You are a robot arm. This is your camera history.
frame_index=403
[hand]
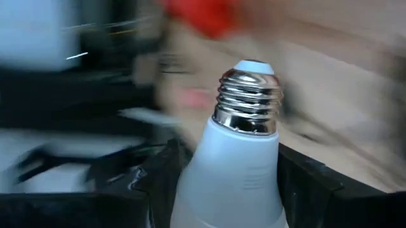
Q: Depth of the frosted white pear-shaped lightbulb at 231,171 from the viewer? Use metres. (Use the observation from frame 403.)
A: 0.080 m
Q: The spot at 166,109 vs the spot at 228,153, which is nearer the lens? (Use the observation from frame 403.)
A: The spot at 228,153
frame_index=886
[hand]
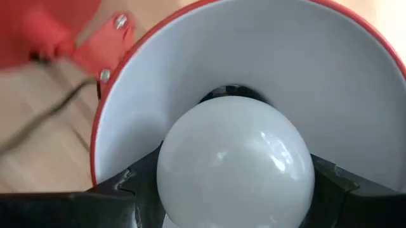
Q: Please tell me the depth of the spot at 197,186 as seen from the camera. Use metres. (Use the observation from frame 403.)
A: 0.084 m
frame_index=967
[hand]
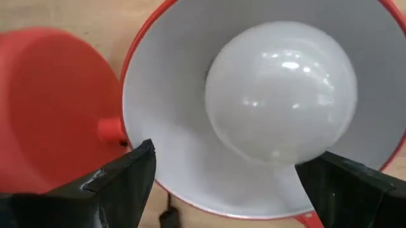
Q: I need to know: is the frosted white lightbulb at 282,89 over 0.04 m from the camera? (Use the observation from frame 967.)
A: Yes
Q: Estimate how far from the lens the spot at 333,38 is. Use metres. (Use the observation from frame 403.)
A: 0.254 m
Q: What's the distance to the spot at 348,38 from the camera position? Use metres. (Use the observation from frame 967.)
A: 0.081 m
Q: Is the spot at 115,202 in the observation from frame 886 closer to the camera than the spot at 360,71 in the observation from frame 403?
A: Yes
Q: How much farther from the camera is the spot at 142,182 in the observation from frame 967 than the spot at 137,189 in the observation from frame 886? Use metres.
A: 0.025 m
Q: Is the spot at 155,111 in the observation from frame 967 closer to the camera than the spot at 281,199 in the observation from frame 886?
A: No
